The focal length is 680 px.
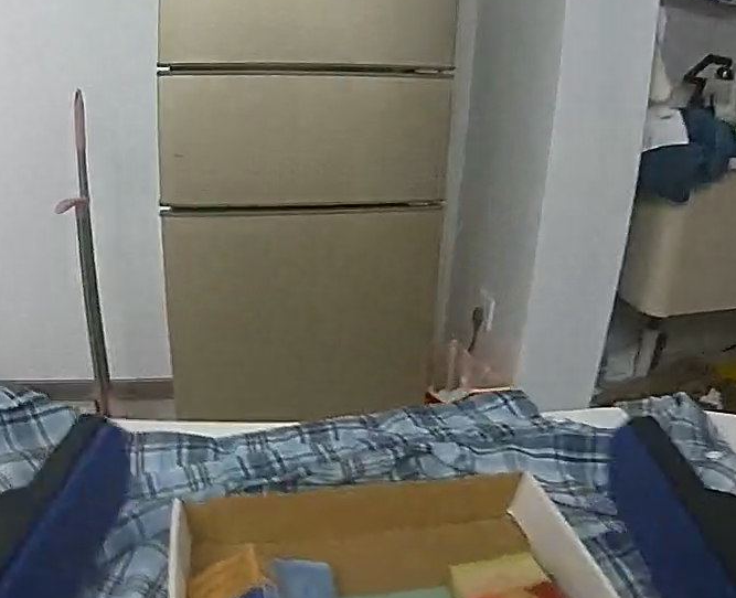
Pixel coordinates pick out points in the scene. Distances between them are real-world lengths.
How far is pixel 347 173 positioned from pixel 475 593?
3.010 feet

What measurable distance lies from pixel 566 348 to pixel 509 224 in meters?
0.328

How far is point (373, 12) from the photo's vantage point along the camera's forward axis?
1082mm

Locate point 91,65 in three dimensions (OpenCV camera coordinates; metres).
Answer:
(-0.663, -0.544, 1.452)

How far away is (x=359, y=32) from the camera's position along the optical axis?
1092mm

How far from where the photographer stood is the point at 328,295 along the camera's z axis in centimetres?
128.0

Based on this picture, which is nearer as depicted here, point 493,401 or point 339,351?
point 493,401

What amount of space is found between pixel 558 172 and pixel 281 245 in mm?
606

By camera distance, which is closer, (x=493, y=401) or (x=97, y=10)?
(x=493, y=401)

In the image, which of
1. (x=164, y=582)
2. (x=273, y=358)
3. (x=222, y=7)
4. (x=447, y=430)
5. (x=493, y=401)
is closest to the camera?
(x=164, y=582)

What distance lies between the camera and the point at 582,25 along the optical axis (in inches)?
49.43

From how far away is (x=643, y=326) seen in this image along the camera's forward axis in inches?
82.29

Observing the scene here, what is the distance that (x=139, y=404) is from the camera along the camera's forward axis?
1750 millimetres

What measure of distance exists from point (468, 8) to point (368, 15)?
664 millimetres

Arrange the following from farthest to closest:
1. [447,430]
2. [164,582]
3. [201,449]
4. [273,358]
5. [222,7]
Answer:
[273,358]
[222,7]
[447,430]
[201,449]
[164,582]

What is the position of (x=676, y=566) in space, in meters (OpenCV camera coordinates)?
(0.050, 0.044, 0.096)

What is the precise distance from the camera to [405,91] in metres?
1.155

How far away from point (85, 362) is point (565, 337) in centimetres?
126.5

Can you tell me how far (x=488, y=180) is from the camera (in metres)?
1.662

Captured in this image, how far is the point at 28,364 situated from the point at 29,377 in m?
0.044

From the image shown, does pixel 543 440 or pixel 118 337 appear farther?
pixel 118 337

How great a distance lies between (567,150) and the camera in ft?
4.469

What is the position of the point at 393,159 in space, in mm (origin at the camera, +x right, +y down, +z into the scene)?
(46, -250, 1201)
